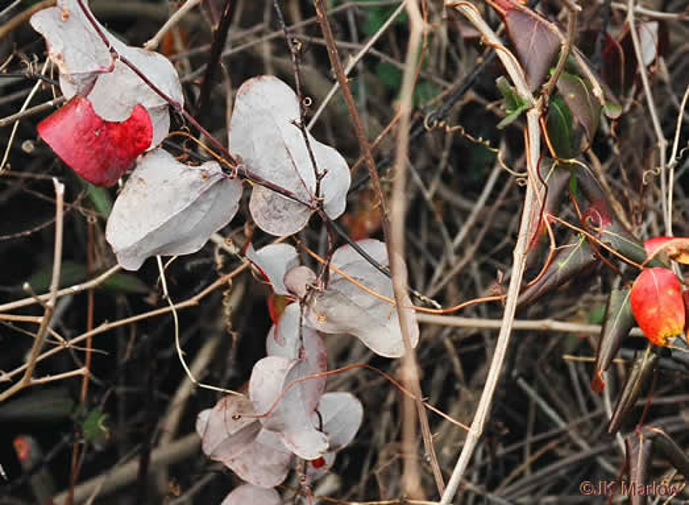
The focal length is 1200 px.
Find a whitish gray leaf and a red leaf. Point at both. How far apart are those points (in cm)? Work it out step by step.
Whitish gray leaf: at (170, 208), depth ≈ 47.4 cm
Red leaf: at (96, 140), depth ≈ 47.7 cm
Difference across the image ≈ 4.0 cm
Depth difference = 47.7 − 47.4 = 0.3 cm
Distance = √(difference across the image² + depth difference²) = √(4.0² + 0.3²) = 4.0 cm
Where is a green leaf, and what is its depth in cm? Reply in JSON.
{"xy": [613, 332], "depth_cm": 52.6}
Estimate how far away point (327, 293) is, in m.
0.512
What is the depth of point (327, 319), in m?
0.515
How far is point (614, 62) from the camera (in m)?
0.637
